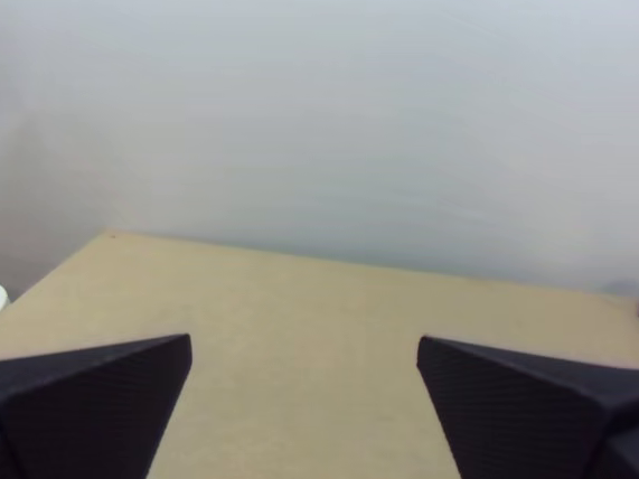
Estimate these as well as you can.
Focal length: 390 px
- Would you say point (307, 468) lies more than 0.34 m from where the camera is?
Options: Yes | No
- No
